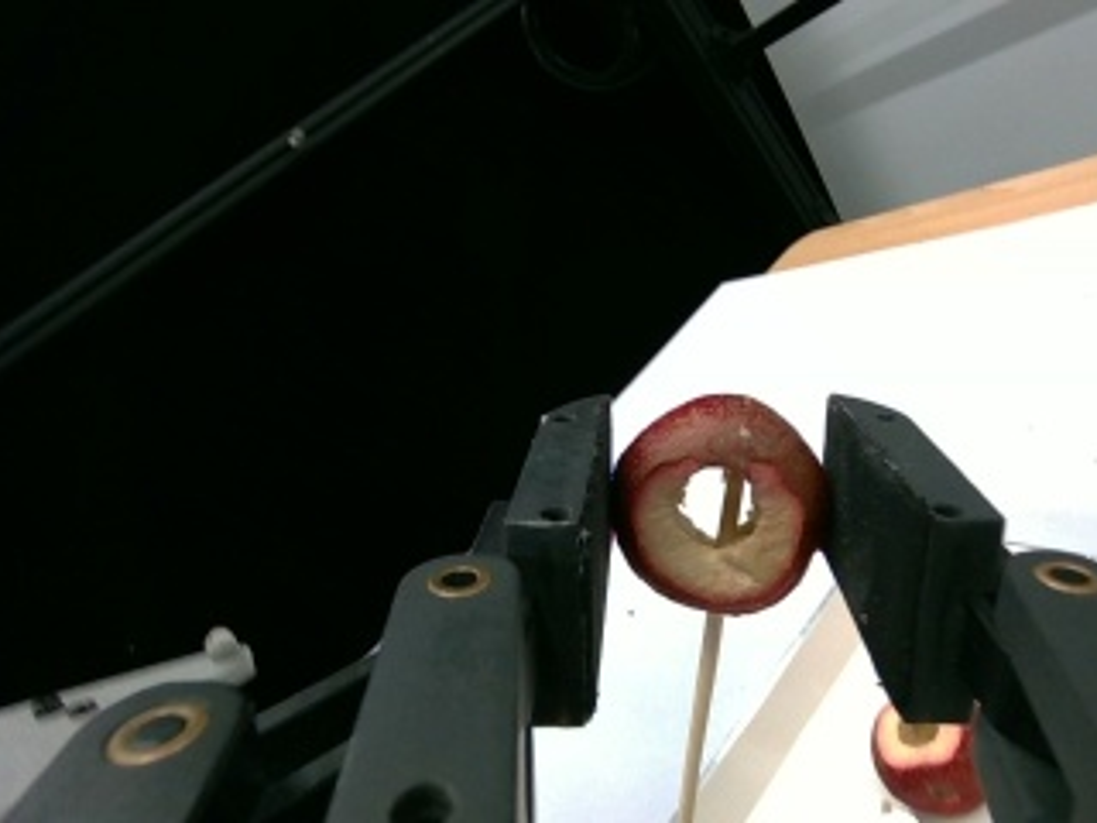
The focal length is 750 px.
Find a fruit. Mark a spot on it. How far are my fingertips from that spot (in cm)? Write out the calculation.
Where the fingertips would meet: pixel (716, 454), depth ≈ 11.2 cm
Fruit: pixel (725, 574), depth ≈ 8.3 cm
Forward = object depth − fingertip depth = 8.3 − 11.2 = -2.9 cm
Right of the fingertips ≈ -0.1 cm
Down from the fingertips ≈ 1.2 cm
Distance = √(forward² + right² + down²) = √((-2.9)² + (-0.1)² + 1.2²) = 3.1 cm
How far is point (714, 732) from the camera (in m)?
0.261
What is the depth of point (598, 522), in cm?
8.3
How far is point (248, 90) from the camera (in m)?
1.128
